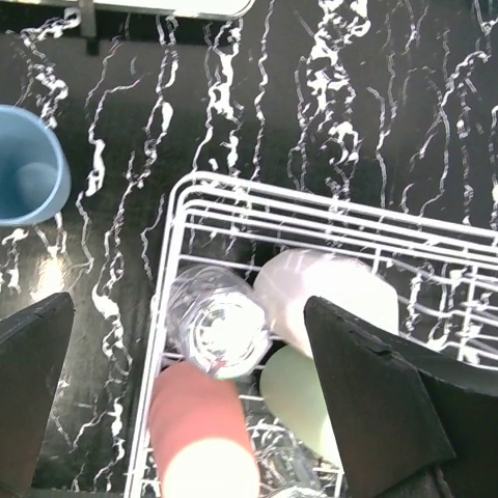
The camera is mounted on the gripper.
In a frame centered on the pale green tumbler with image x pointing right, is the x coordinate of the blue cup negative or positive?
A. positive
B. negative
B
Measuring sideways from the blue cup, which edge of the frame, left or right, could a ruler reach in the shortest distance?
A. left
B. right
A
